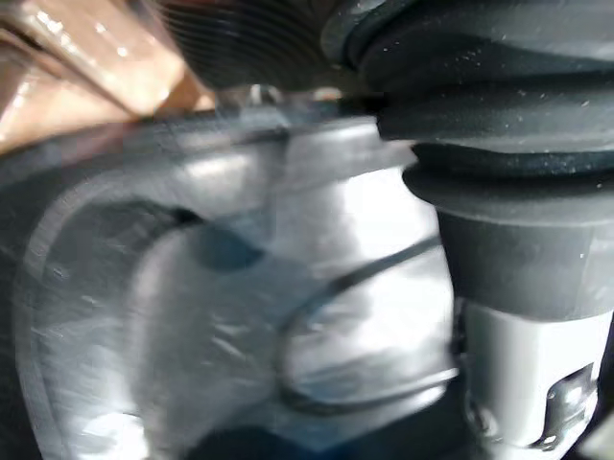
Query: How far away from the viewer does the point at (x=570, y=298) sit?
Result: 88 mm
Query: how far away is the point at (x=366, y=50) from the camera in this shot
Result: 76 mm
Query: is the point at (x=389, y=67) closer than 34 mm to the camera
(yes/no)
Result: no
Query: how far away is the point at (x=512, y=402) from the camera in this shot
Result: 118 mm
